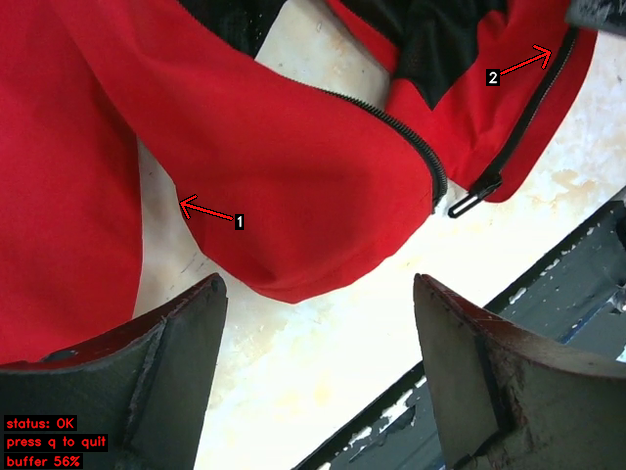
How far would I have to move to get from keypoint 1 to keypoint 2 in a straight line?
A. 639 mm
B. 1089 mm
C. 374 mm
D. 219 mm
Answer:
D
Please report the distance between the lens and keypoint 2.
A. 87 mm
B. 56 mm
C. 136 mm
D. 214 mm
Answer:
D
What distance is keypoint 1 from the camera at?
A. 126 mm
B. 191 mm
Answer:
B
